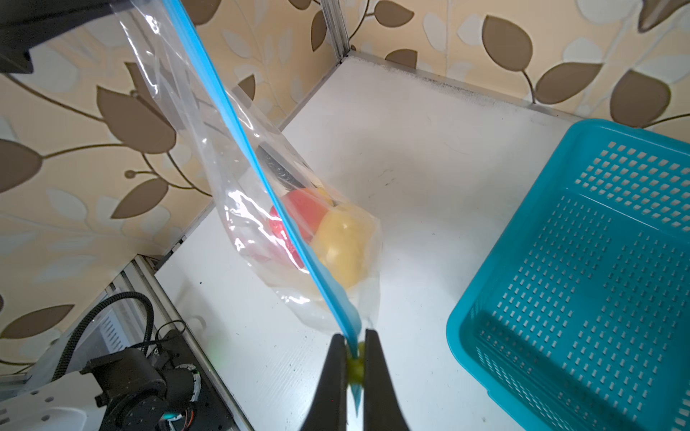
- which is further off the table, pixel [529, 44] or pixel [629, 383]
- Pixel [529, 44].
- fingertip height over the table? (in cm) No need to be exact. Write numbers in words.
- Thirty-one centimetres.
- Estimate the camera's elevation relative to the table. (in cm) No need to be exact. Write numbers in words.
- Forty-two centimetres.
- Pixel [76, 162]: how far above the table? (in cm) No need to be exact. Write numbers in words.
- Twenty centimetres.
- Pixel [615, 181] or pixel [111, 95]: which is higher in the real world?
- Pixel [111, 95].
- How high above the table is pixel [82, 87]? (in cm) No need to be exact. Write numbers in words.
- Twenty-six centimetres.
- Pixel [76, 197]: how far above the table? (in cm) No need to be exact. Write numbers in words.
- Sixteen centimetres.
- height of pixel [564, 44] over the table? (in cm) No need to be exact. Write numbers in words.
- Ten centimetres.
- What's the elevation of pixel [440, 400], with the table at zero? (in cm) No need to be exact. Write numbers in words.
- Zero centimetres.
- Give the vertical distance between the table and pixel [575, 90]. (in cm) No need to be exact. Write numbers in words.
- Three centimetres.
